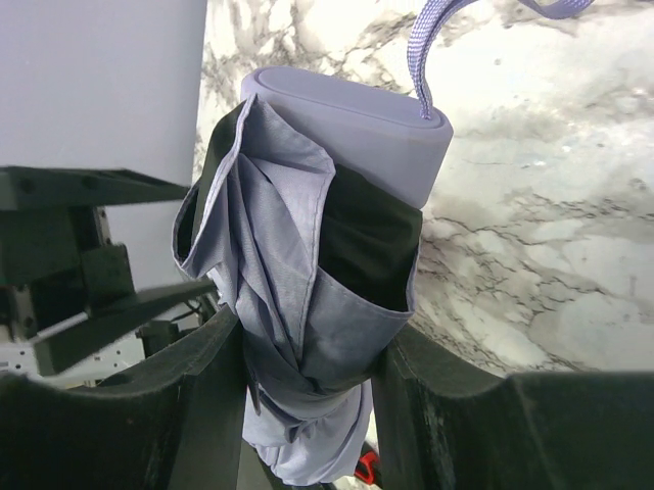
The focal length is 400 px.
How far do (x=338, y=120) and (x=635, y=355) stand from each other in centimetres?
21.2

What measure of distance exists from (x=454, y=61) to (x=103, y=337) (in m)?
0.294

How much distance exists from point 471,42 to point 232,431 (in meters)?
0.279

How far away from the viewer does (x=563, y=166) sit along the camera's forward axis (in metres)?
0.230

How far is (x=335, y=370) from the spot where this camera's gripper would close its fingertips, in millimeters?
45

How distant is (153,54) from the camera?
0.702 metres

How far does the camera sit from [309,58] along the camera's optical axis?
431 mm

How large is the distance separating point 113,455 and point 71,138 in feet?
2.644

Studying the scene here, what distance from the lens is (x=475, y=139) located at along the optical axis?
27.5 cm

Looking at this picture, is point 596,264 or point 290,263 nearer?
point 290,263

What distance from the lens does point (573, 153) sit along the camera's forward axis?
22.5 centimetres

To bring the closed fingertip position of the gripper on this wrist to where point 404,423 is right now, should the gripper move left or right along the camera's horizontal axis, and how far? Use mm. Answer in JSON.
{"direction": "right", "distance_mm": 22}

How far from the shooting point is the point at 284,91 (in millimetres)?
102

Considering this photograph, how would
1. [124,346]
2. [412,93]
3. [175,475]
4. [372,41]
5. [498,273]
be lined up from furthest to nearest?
1. [124,346]
2. [372,41]
3. [412,93]
4. [498,273]
5. [175,475]

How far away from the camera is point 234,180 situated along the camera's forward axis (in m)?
0.096

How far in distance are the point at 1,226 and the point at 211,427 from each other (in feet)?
0.596

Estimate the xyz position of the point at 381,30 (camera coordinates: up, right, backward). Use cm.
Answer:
(18.5, 4.4, -34.0)

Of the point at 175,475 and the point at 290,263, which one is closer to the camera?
the point at 175,475

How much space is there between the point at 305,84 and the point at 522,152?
0.190 metres

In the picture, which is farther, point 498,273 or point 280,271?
point 498,273

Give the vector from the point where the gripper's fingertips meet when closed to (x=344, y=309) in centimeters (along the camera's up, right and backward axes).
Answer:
(0.5, 1.0, 5.3)

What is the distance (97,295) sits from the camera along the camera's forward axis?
0.856 feet

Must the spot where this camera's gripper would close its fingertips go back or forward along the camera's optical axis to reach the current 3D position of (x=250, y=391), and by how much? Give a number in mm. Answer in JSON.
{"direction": "back", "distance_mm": 23}

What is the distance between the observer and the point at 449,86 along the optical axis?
290mm

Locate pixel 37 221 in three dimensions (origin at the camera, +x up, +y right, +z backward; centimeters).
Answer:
(1.4, -16.0, -21.7)

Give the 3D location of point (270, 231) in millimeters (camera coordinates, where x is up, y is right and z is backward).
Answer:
(4, -14, -95)

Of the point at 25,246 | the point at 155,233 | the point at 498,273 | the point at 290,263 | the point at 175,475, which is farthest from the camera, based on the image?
the point at 155,233
